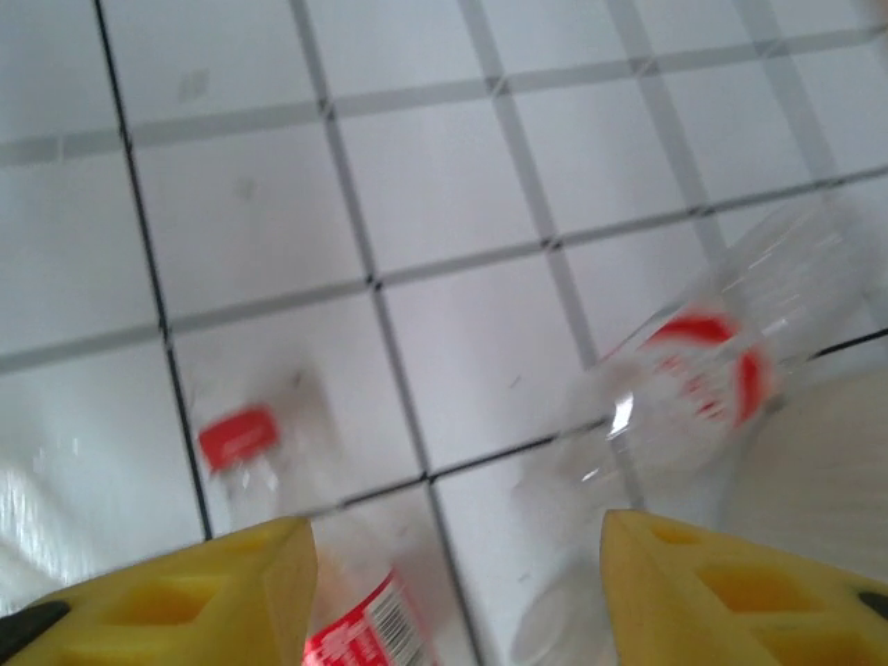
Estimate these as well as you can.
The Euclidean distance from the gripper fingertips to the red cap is 142 mm.
